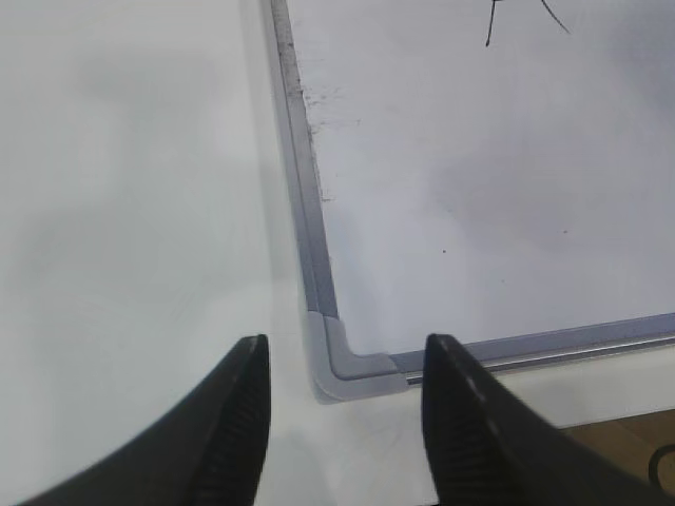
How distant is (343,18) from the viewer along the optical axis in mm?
360

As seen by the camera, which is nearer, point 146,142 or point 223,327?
point 223,327

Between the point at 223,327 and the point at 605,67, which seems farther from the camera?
the point at 605,67

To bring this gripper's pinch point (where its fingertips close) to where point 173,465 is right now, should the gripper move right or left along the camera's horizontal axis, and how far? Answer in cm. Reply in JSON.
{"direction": "left", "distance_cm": 2.4}

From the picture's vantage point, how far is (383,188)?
316 millimetres

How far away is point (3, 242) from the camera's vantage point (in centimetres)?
29.0

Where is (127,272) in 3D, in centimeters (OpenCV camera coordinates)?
(-11.7, 2.0, 28.9)

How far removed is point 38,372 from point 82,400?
2.8cm

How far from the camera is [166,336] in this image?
27.8 centimetres

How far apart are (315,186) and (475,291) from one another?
0.367ft

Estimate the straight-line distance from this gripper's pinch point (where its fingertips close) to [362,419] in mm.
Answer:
163

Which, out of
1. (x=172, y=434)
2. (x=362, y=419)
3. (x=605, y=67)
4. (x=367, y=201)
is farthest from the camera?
(x=605, y=67)

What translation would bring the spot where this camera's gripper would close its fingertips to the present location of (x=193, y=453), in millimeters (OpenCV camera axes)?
(-22, -2, -49)

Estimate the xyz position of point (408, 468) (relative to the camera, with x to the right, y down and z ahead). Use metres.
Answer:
(0.036, 0.118, 0.264)

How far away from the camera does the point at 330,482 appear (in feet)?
0.85

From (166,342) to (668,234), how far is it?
0.982ft

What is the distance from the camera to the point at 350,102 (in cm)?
33.6

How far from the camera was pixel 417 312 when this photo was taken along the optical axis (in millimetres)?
289

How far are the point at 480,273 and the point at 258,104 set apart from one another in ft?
0.57

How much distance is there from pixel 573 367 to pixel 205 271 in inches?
8.28

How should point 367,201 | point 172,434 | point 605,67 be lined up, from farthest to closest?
point 605,67 > point 367,201 > point 172,434

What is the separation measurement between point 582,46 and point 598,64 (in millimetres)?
17

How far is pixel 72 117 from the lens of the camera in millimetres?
321

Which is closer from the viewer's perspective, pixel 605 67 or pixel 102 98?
pixel 102 98

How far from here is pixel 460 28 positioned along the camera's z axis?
363 millimetres

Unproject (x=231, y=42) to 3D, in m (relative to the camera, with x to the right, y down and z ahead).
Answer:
(-0.071, -0.129, 0.349)

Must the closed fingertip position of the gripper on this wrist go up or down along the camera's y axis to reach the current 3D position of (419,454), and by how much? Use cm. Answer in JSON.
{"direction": "down", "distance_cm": 8.0}
